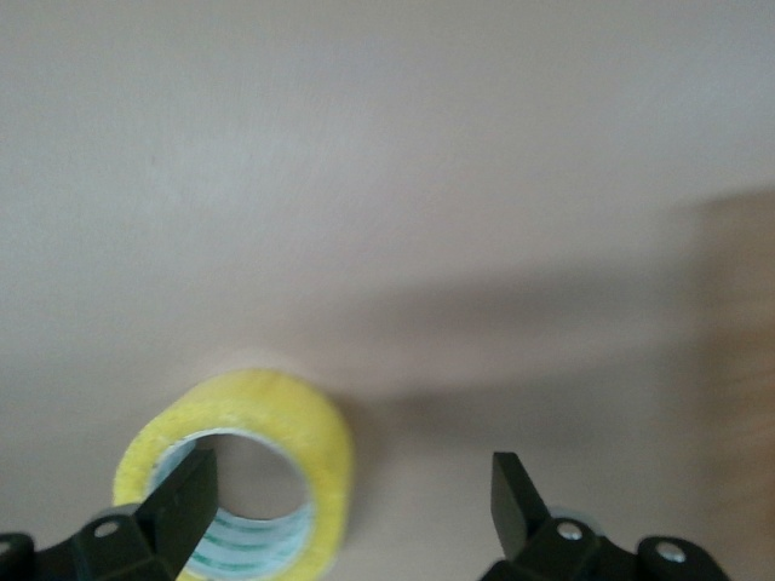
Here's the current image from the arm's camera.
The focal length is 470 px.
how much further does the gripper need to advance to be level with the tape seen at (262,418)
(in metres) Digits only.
0.033
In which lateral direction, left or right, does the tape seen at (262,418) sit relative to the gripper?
left
